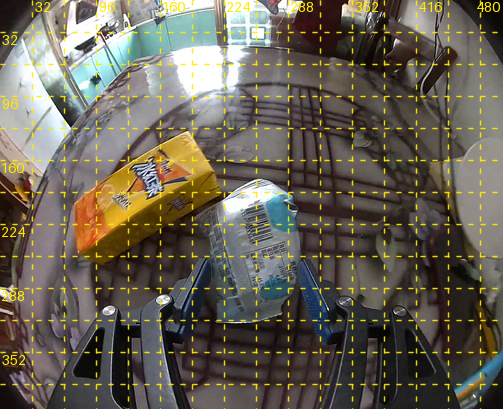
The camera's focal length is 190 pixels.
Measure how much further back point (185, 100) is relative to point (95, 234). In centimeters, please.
12.0
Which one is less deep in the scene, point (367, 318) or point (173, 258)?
point (367, 318)
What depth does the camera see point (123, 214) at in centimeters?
12.0
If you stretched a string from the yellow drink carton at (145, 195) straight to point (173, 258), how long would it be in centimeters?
5.5
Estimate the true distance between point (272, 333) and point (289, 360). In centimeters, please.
2.7
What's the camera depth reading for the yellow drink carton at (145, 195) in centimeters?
12.6
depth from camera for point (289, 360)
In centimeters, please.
11.2
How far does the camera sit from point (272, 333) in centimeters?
12.1
